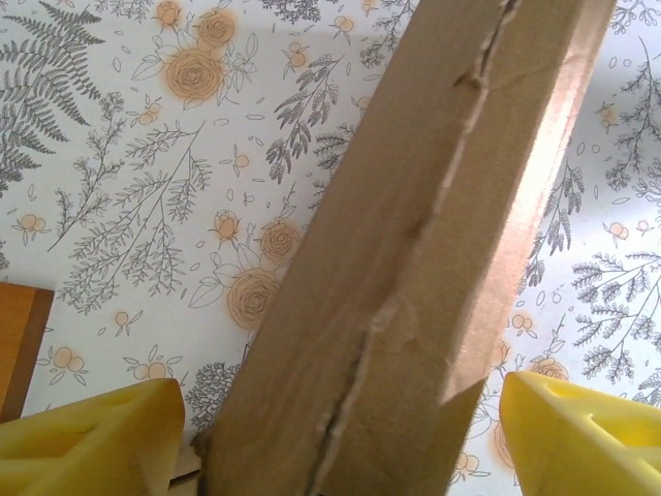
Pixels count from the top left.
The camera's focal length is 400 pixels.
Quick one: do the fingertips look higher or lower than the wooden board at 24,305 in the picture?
lower

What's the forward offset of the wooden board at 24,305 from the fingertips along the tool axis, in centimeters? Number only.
13.4

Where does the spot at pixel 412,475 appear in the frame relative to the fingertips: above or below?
below

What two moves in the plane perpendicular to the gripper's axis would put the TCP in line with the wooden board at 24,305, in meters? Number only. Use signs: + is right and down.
[-0.192, 0.066]

